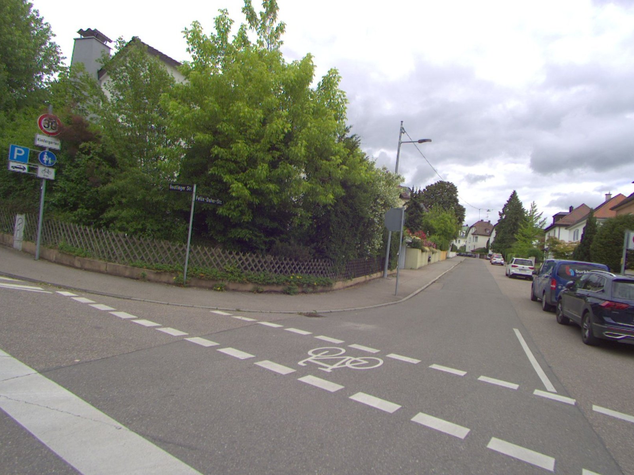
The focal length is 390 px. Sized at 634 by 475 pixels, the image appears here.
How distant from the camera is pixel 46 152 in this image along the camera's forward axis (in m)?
11.8

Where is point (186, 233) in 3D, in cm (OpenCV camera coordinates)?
(-399, -10, 1232)

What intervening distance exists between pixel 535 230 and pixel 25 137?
2918 inches

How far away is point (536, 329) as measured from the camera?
9.75 metres

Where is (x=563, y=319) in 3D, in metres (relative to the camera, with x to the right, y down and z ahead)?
(7.19, 2.29, 10.89)

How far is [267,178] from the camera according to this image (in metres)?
12.4

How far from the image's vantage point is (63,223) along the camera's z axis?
11749 millimetres

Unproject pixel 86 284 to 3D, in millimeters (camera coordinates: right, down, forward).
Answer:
(-5235, 1044, 9268)

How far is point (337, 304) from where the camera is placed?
11271 mm

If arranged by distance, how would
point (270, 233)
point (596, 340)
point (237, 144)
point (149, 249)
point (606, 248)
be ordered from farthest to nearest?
point (606, 248)
point (270, 233)
point (149, 249)
point (237, 144)
point (596, 340)

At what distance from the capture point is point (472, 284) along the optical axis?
21.9m

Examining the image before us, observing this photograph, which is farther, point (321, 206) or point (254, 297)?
point (321, 206)

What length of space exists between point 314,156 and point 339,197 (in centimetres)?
189

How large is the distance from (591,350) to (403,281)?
12068 millimetres

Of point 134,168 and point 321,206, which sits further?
point 321,206

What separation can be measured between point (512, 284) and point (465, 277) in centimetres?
340

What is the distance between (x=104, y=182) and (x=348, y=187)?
304 inches

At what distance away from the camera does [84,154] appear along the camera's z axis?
1296 centimetres

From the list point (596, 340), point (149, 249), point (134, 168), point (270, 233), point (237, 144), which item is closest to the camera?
point (596, 340)

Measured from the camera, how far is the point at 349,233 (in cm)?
1436

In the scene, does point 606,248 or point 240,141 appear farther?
point 606,248

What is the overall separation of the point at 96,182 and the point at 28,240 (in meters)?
3.21

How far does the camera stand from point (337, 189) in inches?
470
